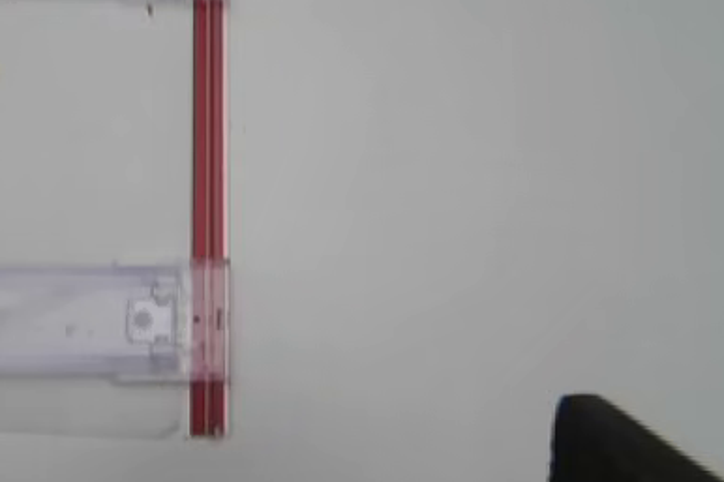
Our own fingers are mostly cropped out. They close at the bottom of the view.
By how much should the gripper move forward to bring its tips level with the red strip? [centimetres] approximately 14.1 cm
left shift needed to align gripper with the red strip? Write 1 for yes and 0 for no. 1
